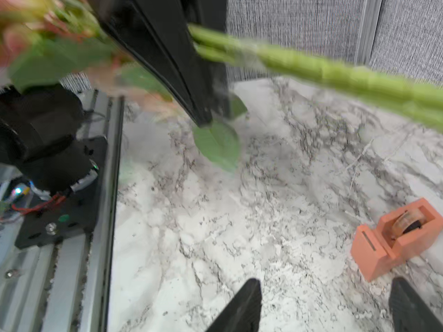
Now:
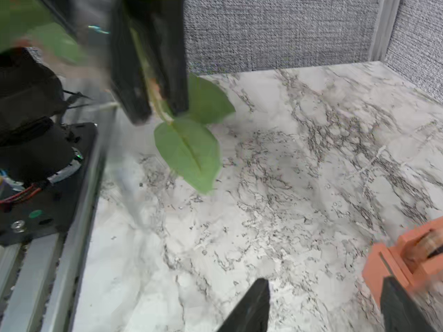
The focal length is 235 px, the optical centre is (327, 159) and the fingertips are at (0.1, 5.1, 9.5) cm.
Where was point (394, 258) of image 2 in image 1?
[376, 236]
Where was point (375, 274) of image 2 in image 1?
[361, 252]
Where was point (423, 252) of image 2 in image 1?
[400, 229]
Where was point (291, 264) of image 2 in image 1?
[290, 248]
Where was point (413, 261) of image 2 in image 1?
[393, 239]
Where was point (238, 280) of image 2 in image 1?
[245, 263]
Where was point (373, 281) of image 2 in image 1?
[360, 258]
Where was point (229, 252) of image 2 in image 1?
[235, 241]
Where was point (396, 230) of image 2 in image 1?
[379, 215]
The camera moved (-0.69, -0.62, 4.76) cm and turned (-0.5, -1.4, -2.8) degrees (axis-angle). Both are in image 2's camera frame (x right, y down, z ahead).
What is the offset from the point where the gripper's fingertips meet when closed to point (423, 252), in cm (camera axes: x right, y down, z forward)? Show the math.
In image 1: (400, 229)
Lens distortion: small
Without the rotation = (400, 229) rotated by (0.5, 1.4, 2.8) degrees = (403, 231)
Shift in y = 231 - 252 = -21 px
Pixels from centre = 231 - 159 = 72 px
Depth = (focal length * move down - pixels from centre * move ahead) / shift = (235 * (-0.62) - 72 * 4.76) / (-21) = (-145.7 - 342.72) / (-21) = -488.42 / (-21) = 23.3 cm
Right of the camera: about 9.6 cm
Down from the camera: about 8.6 cm
From the fingertips = (right, down, depth) - fingertips = (9.6, 8.6, 23.3) - (0.1, 5.1, 9.5) = (9.5, 3.5, 13.8) cm
Between the fingers? no
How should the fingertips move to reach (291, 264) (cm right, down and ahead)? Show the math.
In image 1: (290, 248)
Lens distortion: small
Without the rotation = (290, 248) rotated by (0.5, 1.4, 2.8) degrees = (292, 244)
Shift in y = 244 - 264 = -20 px
Pixels from centre = 244 - 159 = 85 px
Depth = (focal length * move down - pixels from centre * move ahead) / shift = (235 * (-0.62) - 85 * 4.76) / (-20) = (-145.7 - 404.6) / (-20) = -550.3 / (-20) = 27.5 cm
Right of the camera: about -4.2 cm
Down from the camera: about 11.5 cm
From the fingertips = (right, down, depth) - fingertips = (-4.2, 11.5, 27.5) - (0.1, 5.1, 9.5) = (-4.3, 6.4, 18.0) cm
Between the fingers? no
